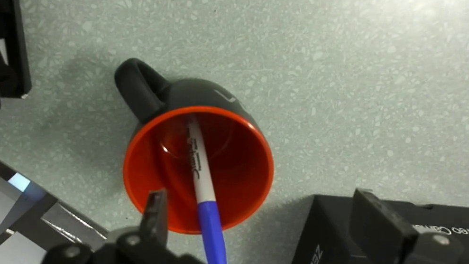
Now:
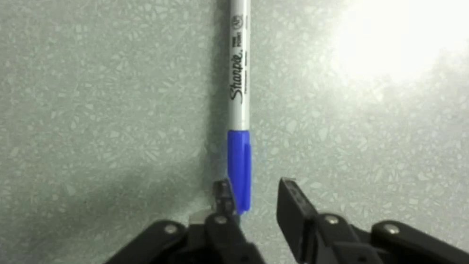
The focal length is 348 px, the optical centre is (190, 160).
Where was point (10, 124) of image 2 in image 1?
out of view
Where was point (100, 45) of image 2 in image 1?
out of view
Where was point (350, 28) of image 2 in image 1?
out of view
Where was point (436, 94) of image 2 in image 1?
out of view
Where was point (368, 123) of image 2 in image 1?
out of view
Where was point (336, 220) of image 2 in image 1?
on the gripper
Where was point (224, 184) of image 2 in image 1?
on the gripper
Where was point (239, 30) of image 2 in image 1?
out of view
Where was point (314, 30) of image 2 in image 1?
out of view
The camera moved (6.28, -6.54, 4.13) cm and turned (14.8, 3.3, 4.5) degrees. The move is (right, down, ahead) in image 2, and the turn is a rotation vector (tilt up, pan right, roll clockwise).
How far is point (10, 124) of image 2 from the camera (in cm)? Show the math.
In image 1: out of view, so can't triangulate
Estimated depth ~ 20.4 cm
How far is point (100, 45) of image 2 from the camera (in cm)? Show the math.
In image 1: out of view, so can't triangulate
Estimated depth ~ 19.8 cm
